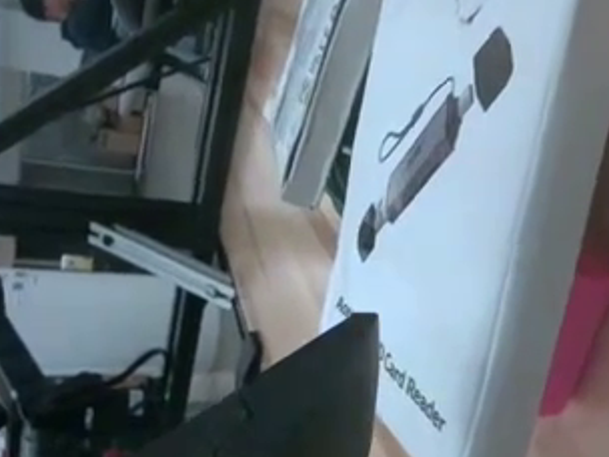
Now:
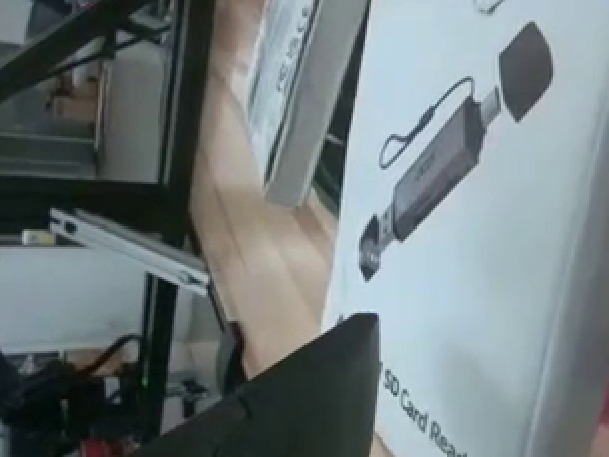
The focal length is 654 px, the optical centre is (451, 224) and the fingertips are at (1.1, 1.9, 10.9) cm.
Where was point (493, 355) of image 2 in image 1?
[458, 325]
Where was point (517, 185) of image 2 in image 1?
[483, 165]
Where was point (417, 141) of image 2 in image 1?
[409, 135]
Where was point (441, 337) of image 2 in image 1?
[421, 310]
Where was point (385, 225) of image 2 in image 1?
[380, 210]
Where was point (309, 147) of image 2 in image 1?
[323, 155]
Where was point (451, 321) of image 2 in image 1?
[430, 297]
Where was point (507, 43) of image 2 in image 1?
[480, 46]
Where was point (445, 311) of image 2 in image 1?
[426, 287]
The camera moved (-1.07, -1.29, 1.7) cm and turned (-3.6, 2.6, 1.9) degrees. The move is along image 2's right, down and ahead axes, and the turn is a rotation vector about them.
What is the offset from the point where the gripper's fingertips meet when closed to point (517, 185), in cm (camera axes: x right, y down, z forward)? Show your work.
In image 1: (483, 165)
Lens distortion: small
Without the rotation = (483, 165) rotated by (3.6, -2.6, -1.9) degrees = (451, 123)
Parallax in x = 451 - 517 = -66 px
Pixels from centre = 451 - 451 = 0 px
Depth = (focal length × move right - pixels from centre × move ahead) / parallax = (654 × (-1.07) - 0 × 1.7) / (-66) = (-699.78 - 0) / (-66) = -699.78 / (-66) = 10.6 cm
Right of the camera = (x - centre x) × depth / focal length = (517 - 451) × 10.6 / 654 = 1.1 cm
Down from the camera = (y - centre y) × depth / focal length = (185 - 224) × 10.6 / 654 = -0.6 cm
Offset = (right, down, depth) - fingertips = (1.1, -0.6, 10.6) - (1.1, 1.9, 10.9) = (0.0, -2.5, -0.3) cm
Between the fingers? no
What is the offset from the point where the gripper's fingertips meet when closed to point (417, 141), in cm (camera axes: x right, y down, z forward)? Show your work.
In image 1: (409, 135)
Lens distortion: small
Without the rotation = (409, 135) rotated by (3.6, -2.6, -1.9) degrees = (375, 94)
Parallax in y = 94 - 141 = -47 px
Pixels from centre = 94 - 224 = -130 px
Depth = (focal length × move down - pixels from centre × move ahead) / parallax = (654 × (-1.29) - (-130) × 1.7) / (-47) = (-843.66 - (-221)) / (-47) = -622.66 / (-47) = 13.2 cm
Right of the camera = (x - centre x) × depth / focal length = (417 - 451) × 13.2 / 654 = -0.7 cm
Down from the camera = (y - centre y) × depth / focal length = (141 - 224) × 13.2 / 654 = -1.7 cm
Offset = (right, down, depth) - fingertips = (-0.7, -1.7, 13.2) - (1.1, 1.9, 10.9) = (-1.8, -3.6, 2.3) cm
Between the fingers? no
